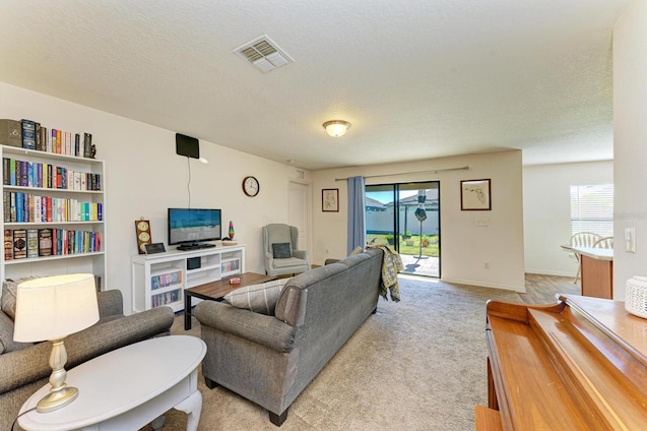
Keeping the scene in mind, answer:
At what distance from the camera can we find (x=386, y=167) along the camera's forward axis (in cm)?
510

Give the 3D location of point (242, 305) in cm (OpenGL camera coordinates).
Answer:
(-53, -58, -162)

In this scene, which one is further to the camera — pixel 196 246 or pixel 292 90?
pixel 196 246

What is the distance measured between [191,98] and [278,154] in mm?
2125

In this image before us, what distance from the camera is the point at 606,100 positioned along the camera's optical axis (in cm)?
229

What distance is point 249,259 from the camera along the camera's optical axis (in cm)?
442

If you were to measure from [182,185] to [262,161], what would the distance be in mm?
1638

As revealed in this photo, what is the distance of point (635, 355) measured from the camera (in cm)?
67

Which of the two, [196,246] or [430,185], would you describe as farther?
[430,185]

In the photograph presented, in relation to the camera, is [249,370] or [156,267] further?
[156,267]

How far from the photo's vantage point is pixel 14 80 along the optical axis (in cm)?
202

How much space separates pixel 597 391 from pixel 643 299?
1.68 feet

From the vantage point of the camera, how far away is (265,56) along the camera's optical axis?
5.51 ft

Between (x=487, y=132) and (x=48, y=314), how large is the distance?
410cm

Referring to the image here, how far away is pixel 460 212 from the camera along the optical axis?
447cm

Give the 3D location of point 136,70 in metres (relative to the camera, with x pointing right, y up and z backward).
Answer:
(-1.39, 1.08, -1.85)

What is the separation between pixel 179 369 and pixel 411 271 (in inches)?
181

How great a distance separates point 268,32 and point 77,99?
7.17 ft

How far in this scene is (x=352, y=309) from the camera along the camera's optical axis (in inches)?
91.1

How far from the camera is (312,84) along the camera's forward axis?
6.69 feet

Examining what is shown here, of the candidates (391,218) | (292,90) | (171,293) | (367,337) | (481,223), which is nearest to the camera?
(292,90)

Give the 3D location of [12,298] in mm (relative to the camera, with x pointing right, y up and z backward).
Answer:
(-1693, -450, -1356)

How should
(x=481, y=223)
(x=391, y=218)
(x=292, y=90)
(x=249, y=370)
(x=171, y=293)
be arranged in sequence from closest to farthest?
1. (x=249, y=370)
2. (x=292, y=90)
3. (x=171, y=293)
4. (x=481, y=223)
5. (x=391, y=218)
